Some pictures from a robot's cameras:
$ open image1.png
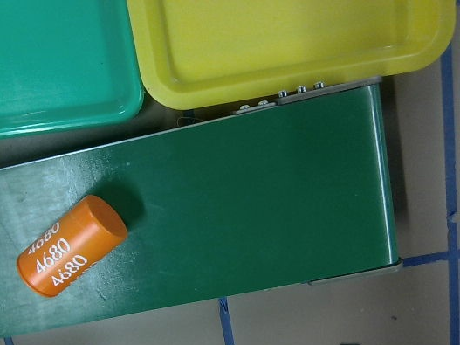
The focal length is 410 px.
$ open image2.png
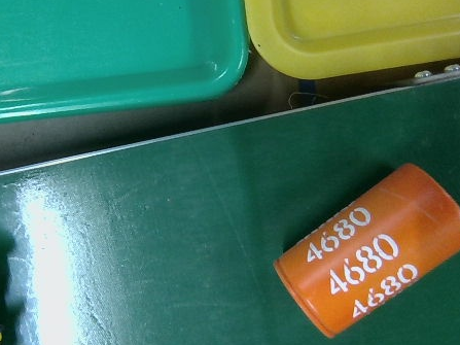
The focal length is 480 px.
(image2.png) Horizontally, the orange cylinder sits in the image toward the right.
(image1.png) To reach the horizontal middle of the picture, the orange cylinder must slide right.
